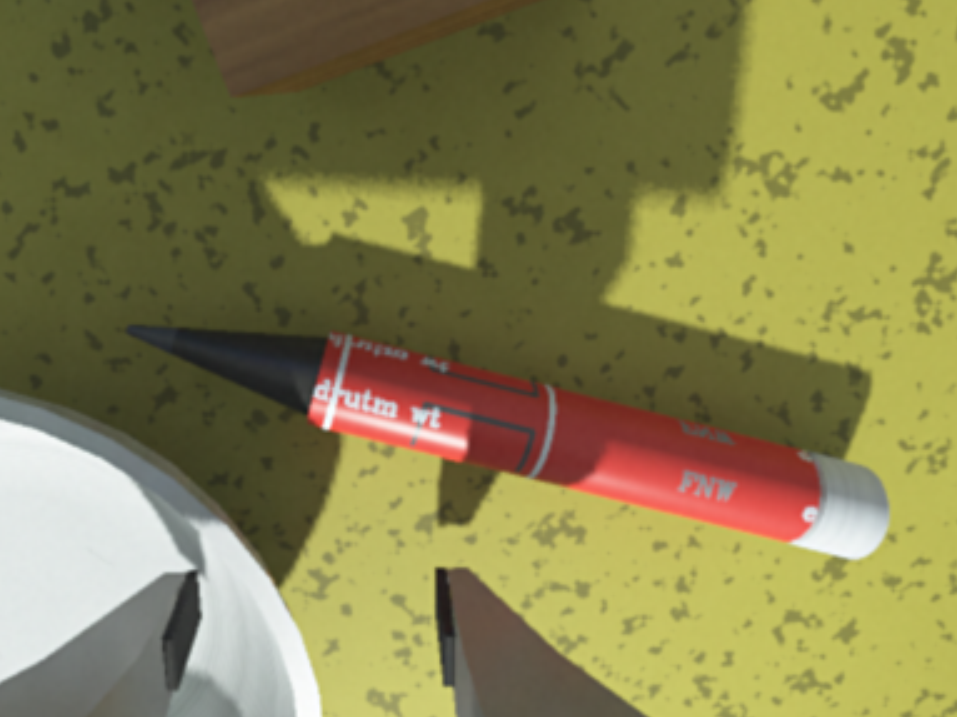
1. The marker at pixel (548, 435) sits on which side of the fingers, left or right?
right
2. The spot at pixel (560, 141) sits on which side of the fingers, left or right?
right
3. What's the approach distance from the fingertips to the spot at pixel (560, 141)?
Roughly 7 millimeters.
